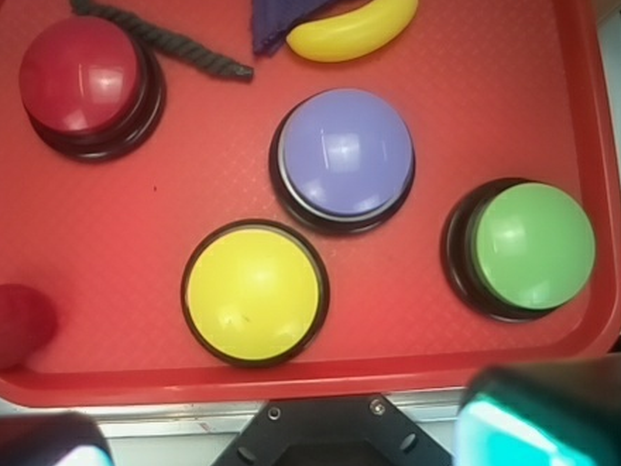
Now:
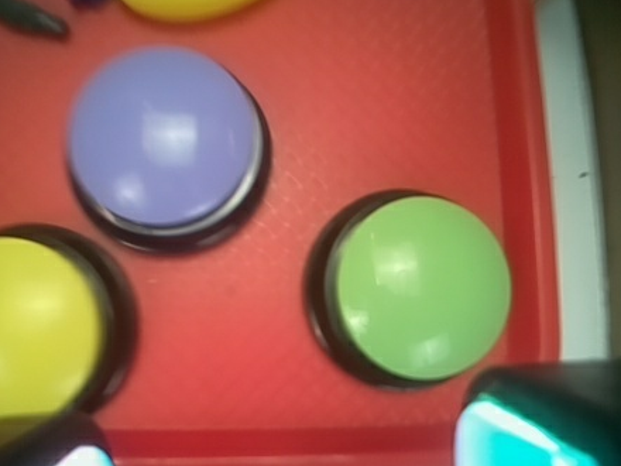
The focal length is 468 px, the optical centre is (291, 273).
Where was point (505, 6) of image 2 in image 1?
[576, 33]
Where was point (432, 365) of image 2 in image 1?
[540, 302]
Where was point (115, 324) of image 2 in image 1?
[318, 285]
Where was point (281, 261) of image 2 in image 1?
[423, 235]
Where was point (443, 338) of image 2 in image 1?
[547, 282]
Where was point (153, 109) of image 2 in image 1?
[341, 135]
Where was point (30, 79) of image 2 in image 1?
[229, 114]
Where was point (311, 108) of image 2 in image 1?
[435, 121]
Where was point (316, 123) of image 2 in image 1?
[440, 132]
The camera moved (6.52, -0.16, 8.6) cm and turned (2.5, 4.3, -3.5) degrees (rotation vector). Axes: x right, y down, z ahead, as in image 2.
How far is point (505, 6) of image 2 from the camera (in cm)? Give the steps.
In image 1: (576, 33)
Lens distortion: too large to triangulate
Depth by eye ≈ 21.5 cm
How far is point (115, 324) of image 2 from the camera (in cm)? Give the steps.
In image 1: (318, 285)
Lens distortion: small
Without the rotation = (318, 285) rotated by (-2.5, -4.3, 3.5) degrees = (281, 306)
Shift in x = 281 - 115 = 166 px
Pixels from centre = 281 - 291 = -10 px
Depth = (focal length * move right - pixels from centre * move ahead) / shift = (468 * 6.52 - (-10) * 8.6) / 166 = (3051.36 - (-86)) / 166 = 3137.36 / 166 = 18.9 cm
